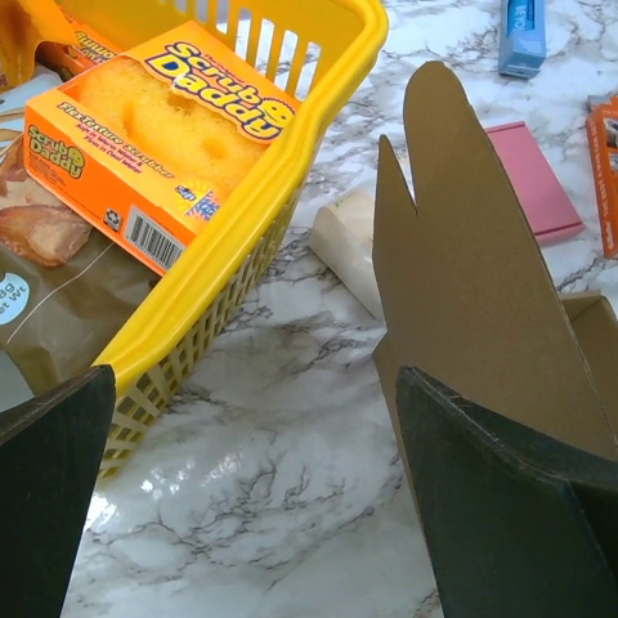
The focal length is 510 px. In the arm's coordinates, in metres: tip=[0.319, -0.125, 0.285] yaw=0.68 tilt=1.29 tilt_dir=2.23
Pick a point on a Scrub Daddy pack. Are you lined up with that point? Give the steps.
Scrub Daddy pack: pixel (149, 138)
Going straight down, the gripper lands at: (247, 475)
Offset right in the picture ≈ -0.051 m
Offset up in the picture ≈ 0.136 m
Picture right, in the arm's axes = (cos(yaw), sin(yaw)) = (cos(0.68), sin(0.68)) = (0.778, 0.629)
Picture up, in the arm's axes = (-sin(yaw), cos(yaw)) = (-0.629, 0.778)
Move = offset right · picture right + offset up · picture up = -0.051 · (0.778, 0.629) + 0.136 · (-0.629, 0.778) = (-0.125, 0.074) m
New position = tip + move = (0.319, -0.125) + (-0.125, 0.074) = (0.194, -0.051) m
Length of the move = √((-0.125)² + 0.074²) = 0.145 m
Lined up (within 0.02 m)? 0.145 ≥ 0.02, so no
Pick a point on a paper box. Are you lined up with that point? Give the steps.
Paper box: pixel (479, 318)
Going straight down, the gripper lands at: (247, 475)
Offset right in the picture ≈ 0.081 m
Offset up in the picture ≈ 0.027 m
Picture right, in the arm's axes = (cos(yaw), sin(yaw)) = (cos(0.68), sin(0.68)) = (0.778, 0.629)
Picture up, in the arm's axes = (-sin(yaw), cos(yaw)) = (-0.629, 0.778)
Move = offset right · picture right + offset up · picture up = 0.081 · (0.778, 0.629) + 0.027 · (-0.629, 0.778) = (0.046, 0.072) m
New position = tip + move = (0.319, -0.125) + (0.046, 0.072) = (0.365, -0.053) m
Length of the move = √(0.046² + 0.072²) = 0.085 m
Lined up (within 0.02 m)? 0.085 ≥ 0.02, so no
